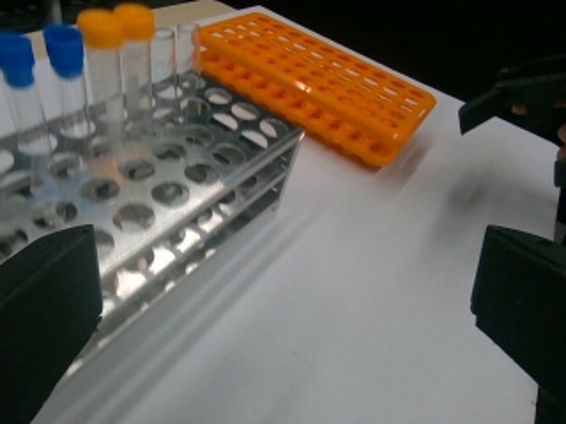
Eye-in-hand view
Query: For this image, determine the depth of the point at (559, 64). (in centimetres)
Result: 32.9 cm
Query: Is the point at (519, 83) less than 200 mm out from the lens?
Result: Nope
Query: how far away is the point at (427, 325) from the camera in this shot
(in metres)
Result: 0.269 m
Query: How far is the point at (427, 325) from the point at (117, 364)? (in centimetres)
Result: 19.8 cm
